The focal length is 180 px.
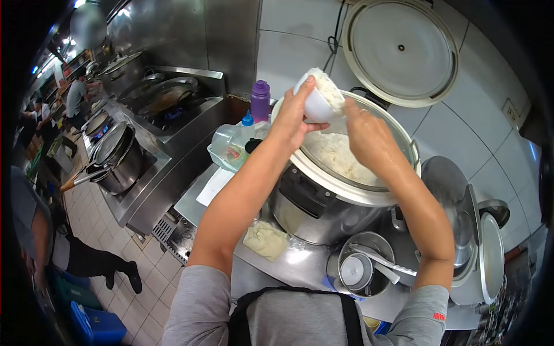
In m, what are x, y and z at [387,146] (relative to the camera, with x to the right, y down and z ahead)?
(0.143, -0.049, 0.207)

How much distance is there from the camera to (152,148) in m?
0.748

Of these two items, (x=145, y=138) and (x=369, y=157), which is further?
(x=145, y=138)

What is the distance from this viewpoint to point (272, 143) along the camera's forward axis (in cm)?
25.3

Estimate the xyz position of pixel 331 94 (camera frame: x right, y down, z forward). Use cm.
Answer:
(8.1, -14.5, 26.0)

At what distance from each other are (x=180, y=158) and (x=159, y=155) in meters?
0.128

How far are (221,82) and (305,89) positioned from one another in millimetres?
764

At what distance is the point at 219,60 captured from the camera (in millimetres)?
710

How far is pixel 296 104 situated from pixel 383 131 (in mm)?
134

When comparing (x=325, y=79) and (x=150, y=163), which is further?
(x=150, y=163)

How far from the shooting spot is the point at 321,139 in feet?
1.538

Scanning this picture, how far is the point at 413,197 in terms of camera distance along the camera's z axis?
7.62 inches

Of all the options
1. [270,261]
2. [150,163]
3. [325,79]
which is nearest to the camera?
[325,79]

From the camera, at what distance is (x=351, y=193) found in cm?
27.0

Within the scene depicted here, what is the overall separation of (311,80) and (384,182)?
19.0 centimetres

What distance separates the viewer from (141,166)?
26.60 inches

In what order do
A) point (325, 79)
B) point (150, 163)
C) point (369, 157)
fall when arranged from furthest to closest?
point (150, 163), point (325, 79), point (369, 157)

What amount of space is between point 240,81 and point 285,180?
743 millimetres

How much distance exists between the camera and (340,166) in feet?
1.589

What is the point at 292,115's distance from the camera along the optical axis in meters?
0.249

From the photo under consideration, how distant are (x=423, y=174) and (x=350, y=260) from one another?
336 mm

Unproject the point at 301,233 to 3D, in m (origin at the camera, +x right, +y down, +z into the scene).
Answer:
(0.059, 0.161, 0.543)

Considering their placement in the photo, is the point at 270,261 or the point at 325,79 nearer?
the point at 325,79
